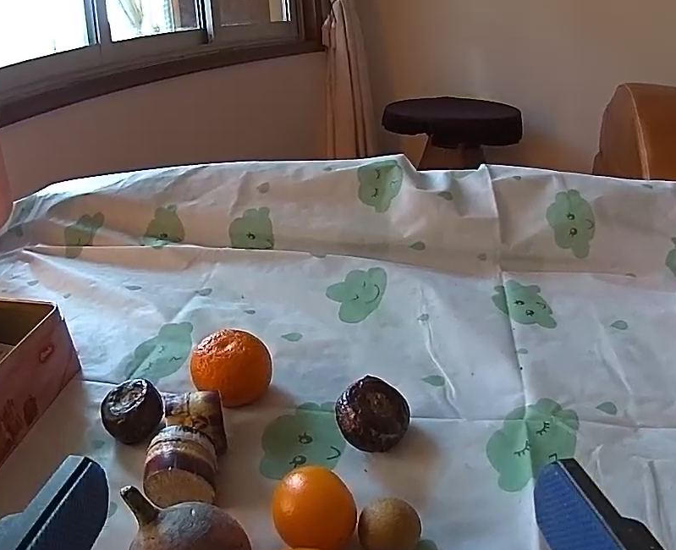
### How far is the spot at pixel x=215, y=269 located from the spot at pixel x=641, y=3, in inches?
93.2

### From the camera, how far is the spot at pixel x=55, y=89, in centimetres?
121.3

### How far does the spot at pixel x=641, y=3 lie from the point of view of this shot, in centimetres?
181.6

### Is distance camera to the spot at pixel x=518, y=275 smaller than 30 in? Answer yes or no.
Yes.

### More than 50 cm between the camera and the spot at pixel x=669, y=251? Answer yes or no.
No.

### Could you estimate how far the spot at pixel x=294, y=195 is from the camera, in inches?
18.8

